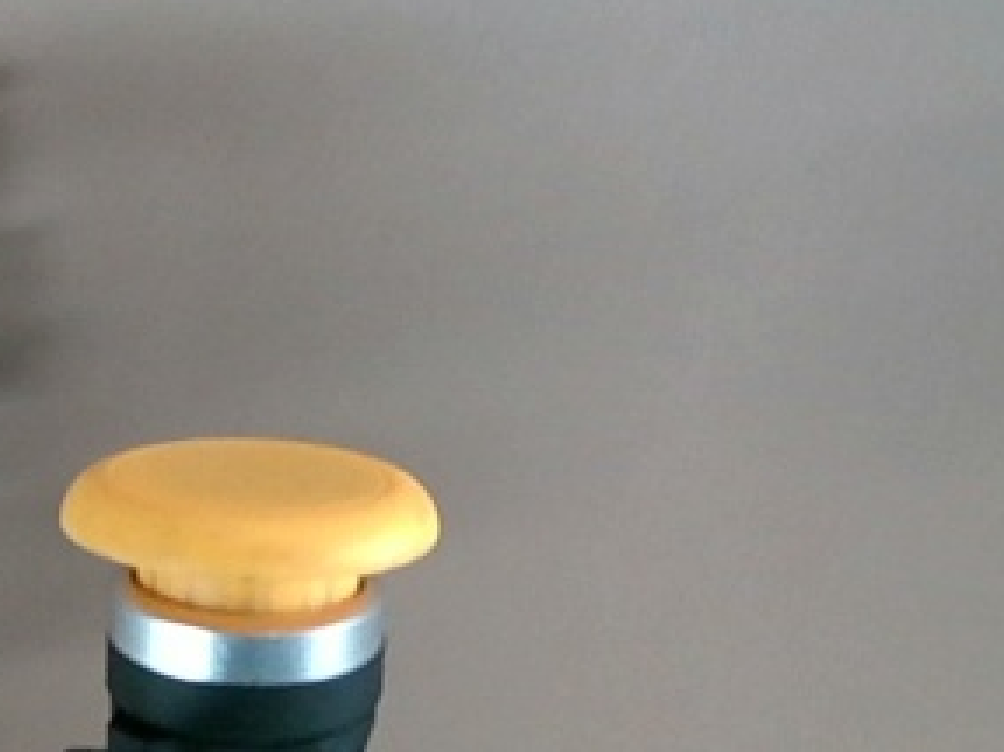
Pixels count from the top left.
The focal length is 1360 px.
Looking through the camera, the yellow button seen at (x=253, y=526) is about 0.148 m away.
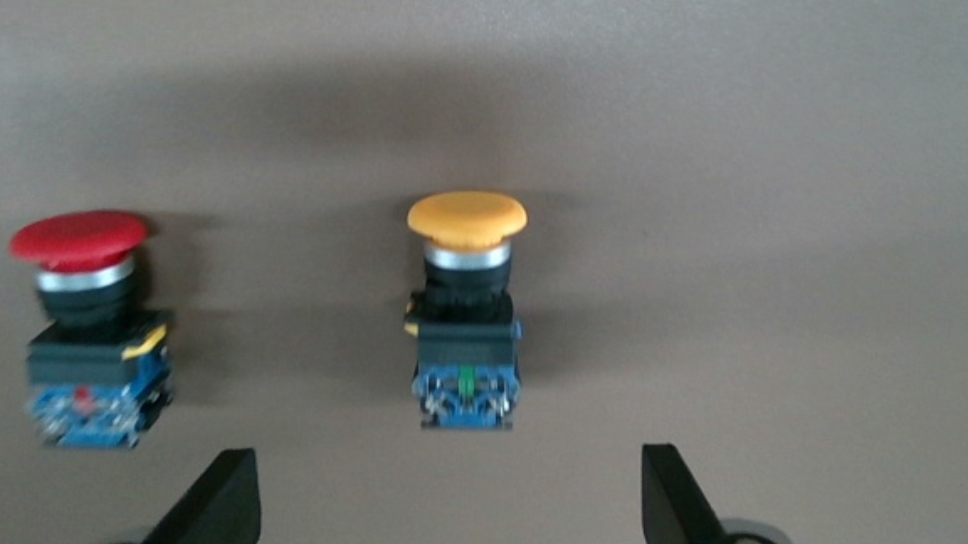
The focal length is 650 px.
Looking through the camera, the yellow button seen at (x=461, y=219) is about 0.219 m away.
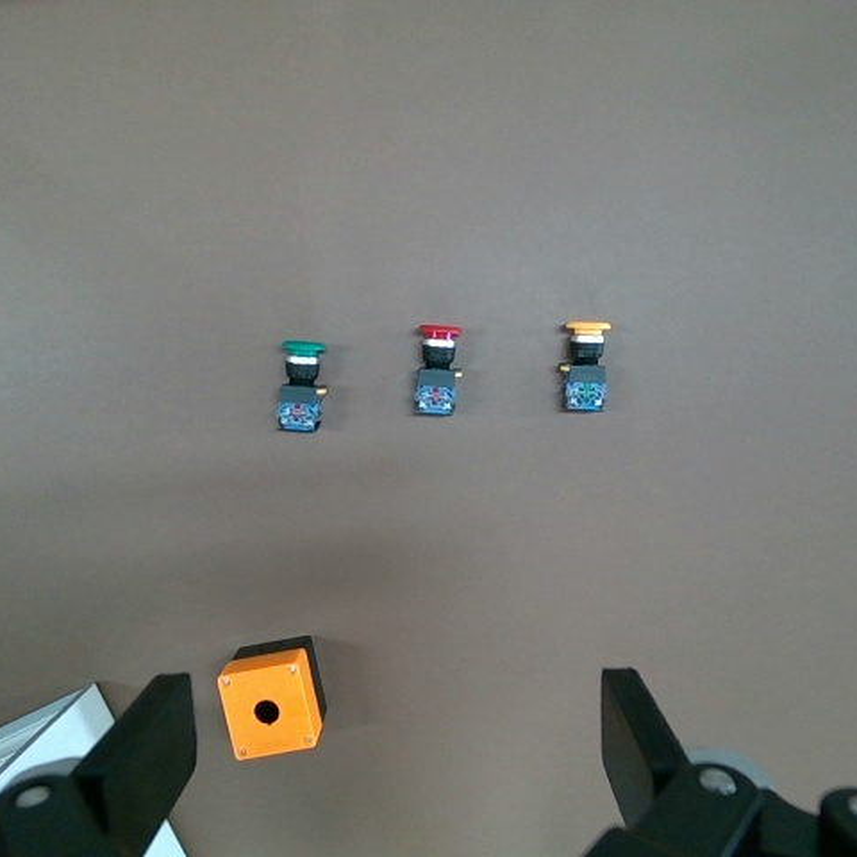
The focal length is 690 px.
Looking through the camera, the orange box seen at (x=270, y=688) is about 0.596 m away.
